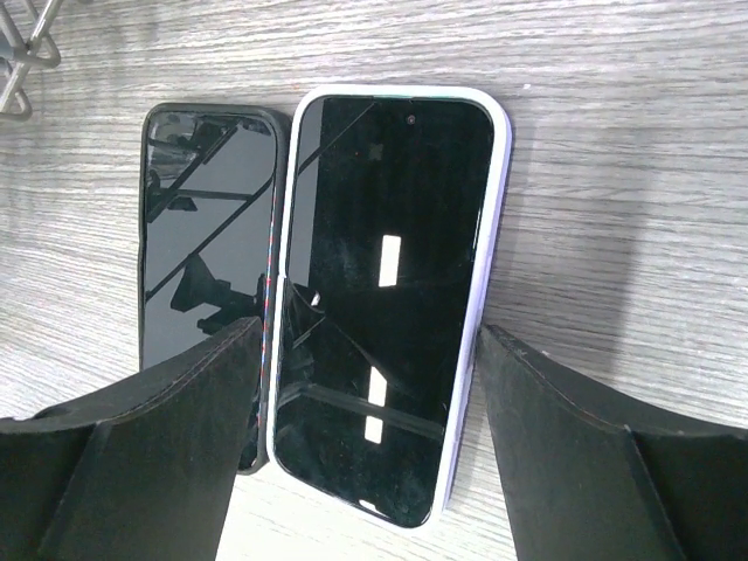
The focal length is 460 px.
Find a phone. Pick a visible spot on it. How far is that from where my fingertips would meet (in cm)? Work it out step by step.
Where the fingertips would meet: pixel (367, 335), depth ≈ 14.9 cm
Phone: pixel (399, 166), depth ≈ 14.5 cm
Ahead = object depth - fingertip depth = 14.5 - 14.9 = -0.4 cm
Right of the fingertips ≈ 1.0 cm
Down from the fingertips ≈ -5.4 cm
Distance = √(ahead² + right² + down²) = √((-0.4)² + 1.0² + (-5.4)²) = 5.5 cm
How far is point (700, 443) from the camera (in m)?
0.047
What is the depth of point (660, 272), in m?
0.127
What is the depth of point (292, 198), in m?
0.164
